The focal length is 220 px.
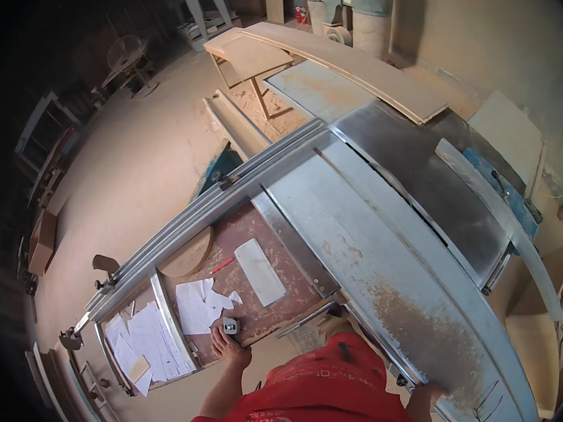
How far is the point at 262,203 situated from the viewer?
0.792m

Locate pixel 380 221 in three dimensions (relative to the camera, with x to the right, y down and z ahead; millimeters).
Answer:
(330, 38, 673)

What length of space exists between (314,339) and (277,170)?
117.2cm

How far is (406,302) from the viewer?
552mm

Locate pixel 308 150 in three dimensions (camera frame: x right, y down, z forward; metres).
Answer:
(0.106, -0.240, 0.828)

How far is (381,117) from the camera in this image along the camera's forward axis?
0.835 metres

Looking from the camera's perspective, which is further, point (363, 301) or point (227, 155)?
point (227, 155)

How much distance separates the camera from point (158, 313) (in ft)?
2.442

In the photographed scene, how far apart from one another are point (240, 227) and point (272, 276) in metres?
0.228

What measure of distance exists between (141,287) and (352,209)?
0.982m

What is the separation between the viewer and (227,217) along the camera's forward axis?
0.857 m

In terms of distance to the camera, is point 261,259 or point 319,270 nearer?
point 319,270

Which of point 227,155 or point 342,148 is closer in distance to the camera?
point 342,148

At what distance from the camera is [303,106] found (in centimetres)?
100.2

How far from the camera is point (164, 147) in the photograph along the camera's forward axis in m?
2.397

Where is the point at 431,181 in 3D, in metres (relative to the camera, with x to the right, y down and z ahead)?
(0.566, -0.111, 0.674)

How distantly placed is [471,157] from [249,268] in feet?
3.282

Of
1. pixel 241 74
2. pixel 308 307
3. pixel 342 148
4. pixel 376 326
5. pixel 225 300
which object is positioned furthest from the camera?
pixel 241 74

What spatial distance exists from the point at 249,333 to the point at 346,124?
0.924 meters

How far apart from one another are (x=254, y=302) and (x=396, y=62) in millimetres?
3114

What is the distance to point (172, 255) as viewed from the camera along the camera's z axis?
0.802m

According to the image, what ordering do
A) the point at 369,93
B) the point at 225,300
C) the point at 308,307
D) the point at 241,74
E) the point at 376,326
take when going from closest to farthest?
the point at 376,326 → the point at 308,307 → the point at 225,300 → the point at 369,93 → the point at 241,74

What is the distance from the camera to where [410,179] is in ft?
2.284
